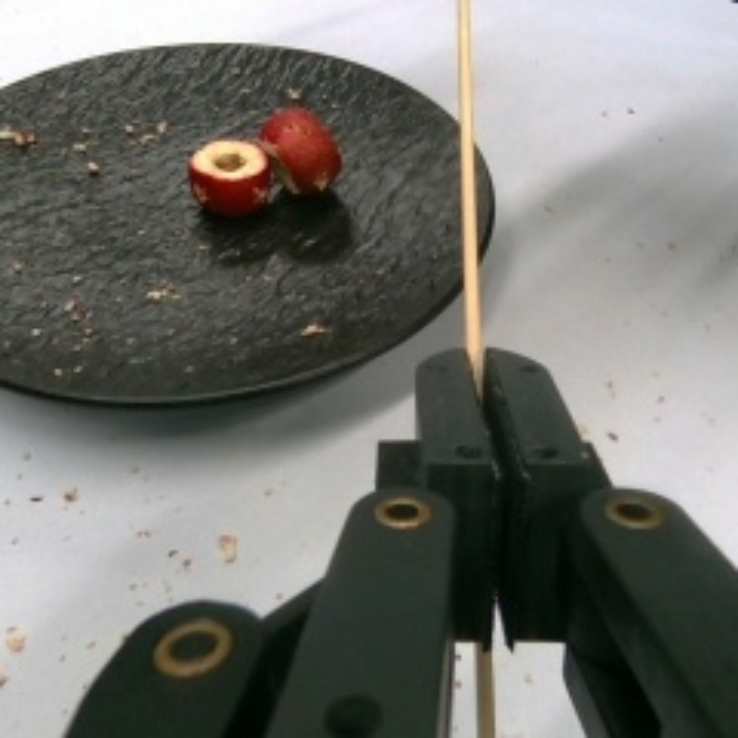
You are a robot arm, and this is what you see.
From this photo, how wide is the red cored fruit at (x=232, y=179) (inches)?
1.1 inches
